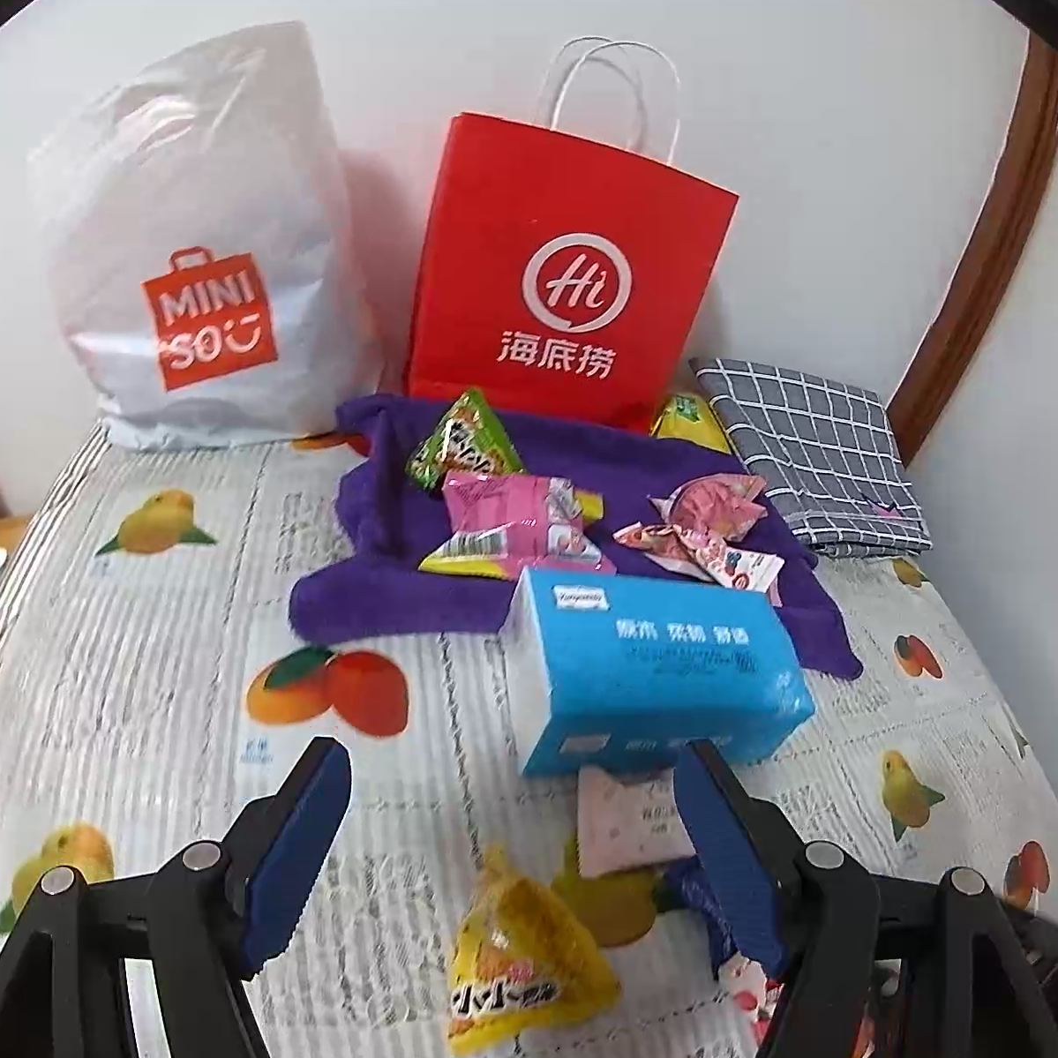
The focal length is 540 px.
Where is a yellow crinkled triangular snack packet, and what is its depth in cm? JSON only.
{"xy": [529, 965], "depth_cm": 15.7}
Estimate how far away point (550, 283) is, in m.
0.36
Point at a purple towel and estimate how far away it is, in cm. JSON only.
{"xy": [371, 595], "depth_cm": 27.0}
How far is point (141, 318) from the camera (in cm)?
27.5
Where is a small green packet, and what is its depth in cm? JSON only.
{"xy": [469, 439], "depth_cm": 34.9}
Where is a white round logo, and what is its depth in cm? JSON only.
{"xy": [577, 273], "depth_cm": 35.2}
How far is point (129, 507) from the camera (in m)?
0.31
